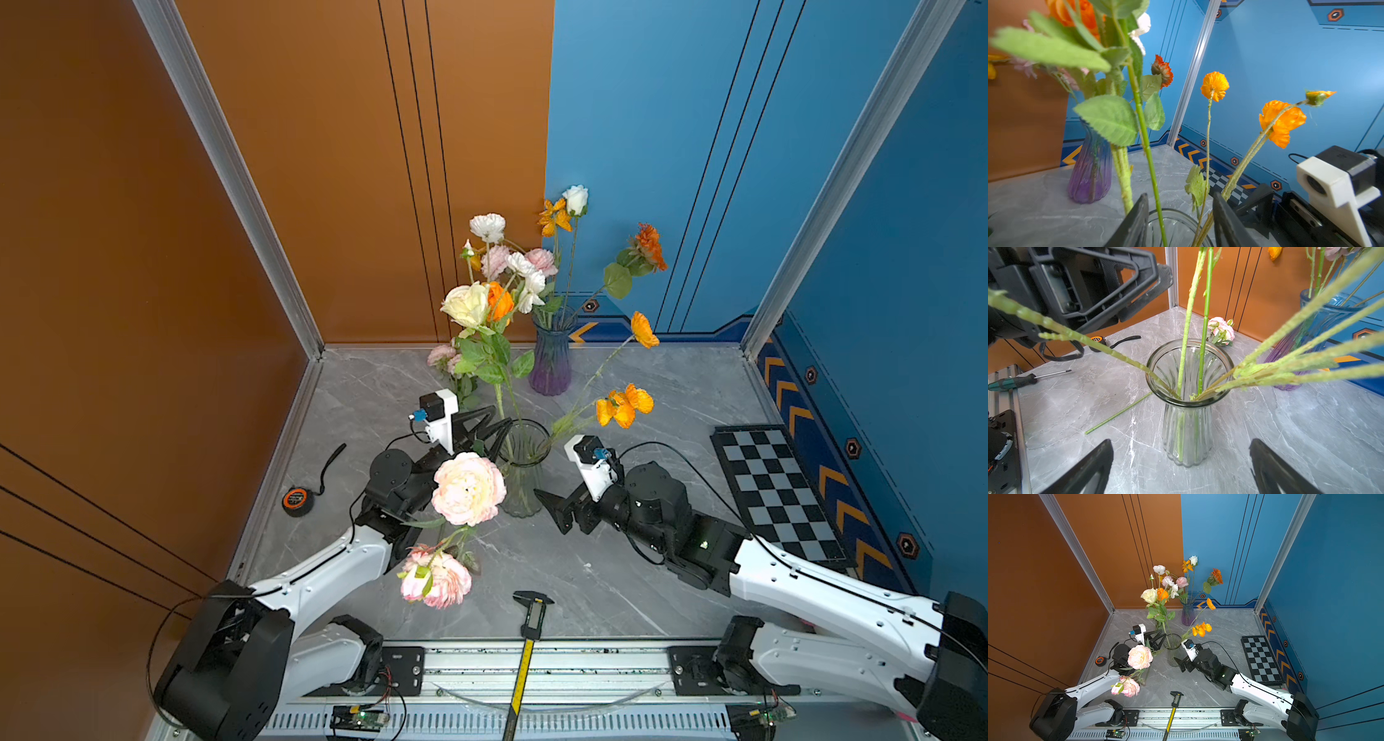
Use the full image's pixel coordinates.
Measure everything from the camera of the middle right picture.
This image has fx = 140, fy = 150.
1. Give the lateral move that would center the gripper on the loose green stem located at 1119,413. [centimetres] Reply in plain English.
To line the gripper up with the loose green stem located at 1119,413, it needs to move 15.3 cm to the left.
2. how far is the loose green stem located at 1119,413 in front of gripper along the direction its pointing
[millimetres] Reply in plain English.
In the pointing direction, the distance still to close between the jaws and the loose green stem located at 1119,413 is 202 mm.
